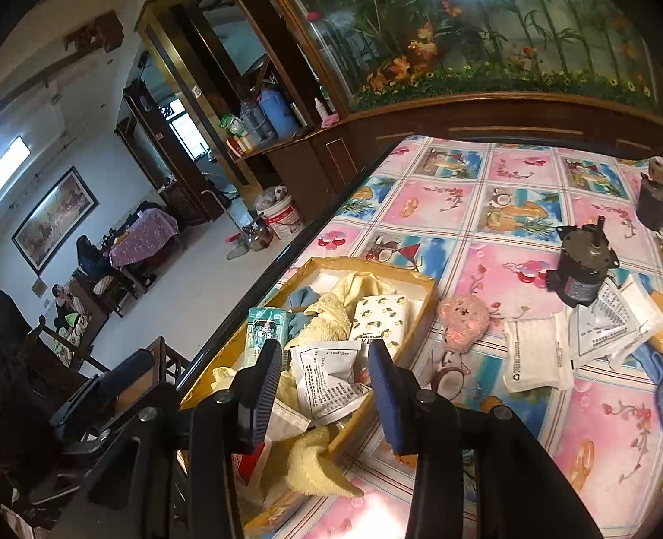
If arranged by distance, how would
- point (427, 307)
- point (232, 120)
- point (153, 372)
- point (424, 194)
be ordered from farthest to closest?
1. point (232, 120)
2. point (153, 372)
3. point (424, 194)
4. point (427, 307)

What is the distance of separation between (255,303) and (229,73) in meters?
2.203

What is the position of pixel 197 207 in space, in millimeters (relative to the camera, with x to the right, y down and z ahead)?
(-1936, -916, 3432)

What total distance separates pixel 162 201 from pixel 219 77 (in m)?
3.043

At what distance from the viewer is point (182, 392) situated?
318 mm

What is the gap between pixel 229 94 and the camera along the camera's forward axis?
5.646ft

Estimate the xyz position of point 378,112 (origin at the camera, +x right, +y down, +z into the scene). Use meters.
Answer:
(0.245, -0.800, 1.179)

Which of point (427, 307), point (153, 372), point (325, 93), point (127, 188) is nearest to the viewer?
point (427, 307)

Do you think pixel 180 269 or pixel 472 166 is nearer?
pixel 472 166

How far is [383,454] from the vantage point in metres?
0.179

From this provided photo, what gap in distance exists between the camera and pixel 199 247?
3.032m

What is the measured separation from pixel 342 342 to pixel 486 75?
1.291 metres

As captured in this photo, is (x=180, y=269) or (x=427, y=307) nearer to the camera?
(x=427, y=307)

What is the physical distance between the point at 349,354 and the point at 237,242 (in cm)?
254.2

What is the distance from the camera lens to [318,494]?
0.131 metres

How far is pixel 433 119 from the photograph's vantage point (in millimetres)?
1062

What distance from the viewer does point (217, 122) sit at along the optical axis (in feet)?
5.692

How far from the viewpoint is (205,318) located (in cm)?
188.2

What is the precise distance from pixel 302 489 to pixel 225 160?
2412mm

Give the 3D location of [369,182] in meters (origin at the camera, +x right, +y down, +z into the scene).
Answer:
(0.073, -0.167, 0.493)

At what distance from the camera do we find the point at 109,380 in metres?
0.132

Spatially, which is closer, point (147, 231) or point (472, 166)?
point (472, 166)

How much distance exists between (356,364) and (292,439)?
88 millimetres
